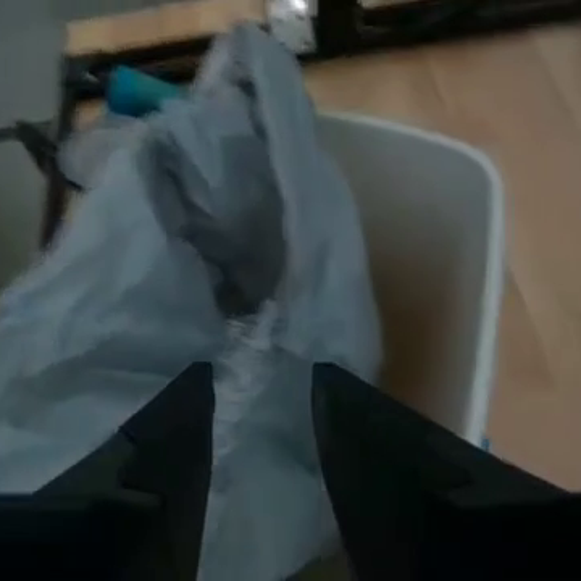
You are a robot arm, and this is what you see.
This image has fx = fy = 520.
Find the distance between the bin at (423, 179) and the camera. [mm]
258
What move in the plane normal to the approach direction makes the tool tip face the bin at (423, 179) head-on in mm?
right by 89, up by 21
